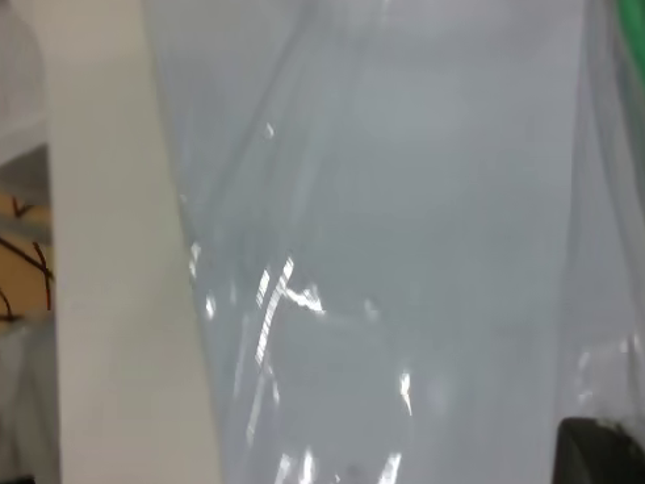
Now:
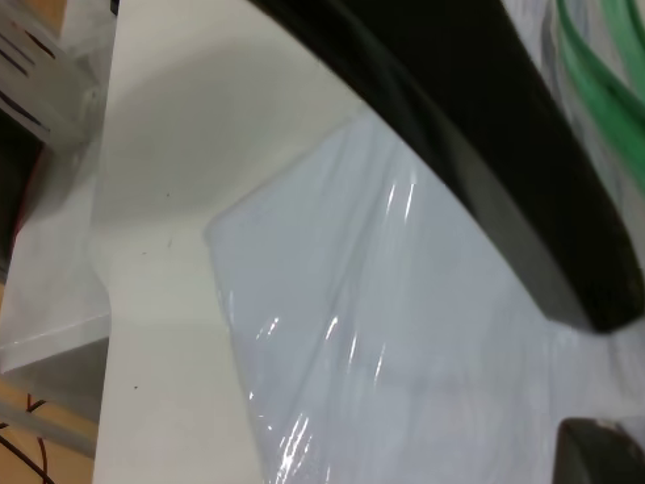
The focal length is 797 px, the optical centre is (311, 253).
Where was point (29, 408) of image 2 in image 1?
[17, 213]
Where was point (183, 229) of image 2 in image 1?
out of view
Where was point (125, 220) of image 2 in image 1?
out of view
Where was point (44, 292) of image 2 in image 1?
[5, 92]
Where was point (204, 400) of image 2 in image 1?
[154, 142]
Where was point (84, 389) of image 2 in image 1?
hidden
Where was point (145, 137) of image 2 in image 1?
out of view
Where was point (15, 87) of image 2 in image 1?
out of view
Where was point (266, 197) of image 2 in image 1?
out of view
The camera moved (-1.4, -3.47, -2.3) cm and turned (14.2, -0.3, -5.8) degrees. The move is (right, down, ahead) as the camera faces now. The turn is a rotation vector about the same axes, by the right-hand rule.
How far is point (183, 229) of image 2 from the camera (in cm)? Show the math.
Match in image 1: out of view, so can't triangulate
Depth by eye ~ 41.0 cm
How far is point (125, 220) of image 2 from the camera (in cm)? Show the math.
Match in image 1: out of view, so can't triangulate
Depth by eye ~ 44.1 cm
